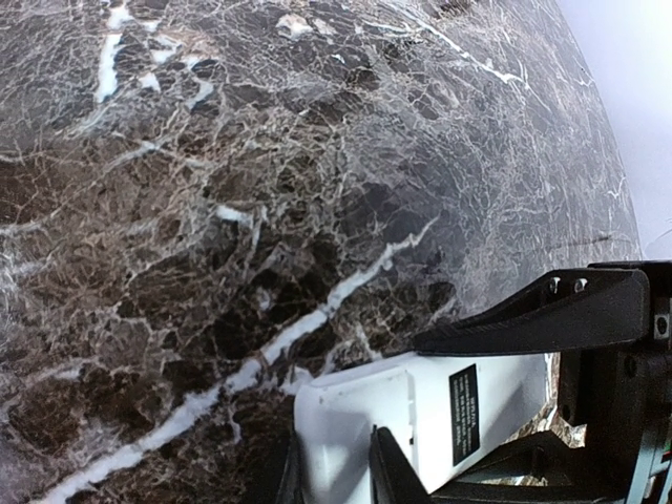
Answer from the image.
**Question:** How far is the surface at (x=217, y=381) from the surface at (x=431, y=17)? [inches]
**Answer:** 8.5 in

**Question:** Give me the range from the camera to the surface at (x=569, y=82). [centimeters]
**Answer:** 33.1 cm

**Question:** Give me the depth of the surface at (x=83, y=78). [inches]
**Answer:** 3.1 in

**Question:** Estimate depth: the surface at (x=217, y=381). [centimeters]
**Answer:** 9.2 cm

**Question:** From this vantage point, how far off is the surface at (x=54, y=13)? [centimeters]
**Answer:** 7.4 cm

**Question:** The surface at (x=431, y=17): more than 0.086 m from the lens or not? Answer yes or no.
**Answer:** Yes

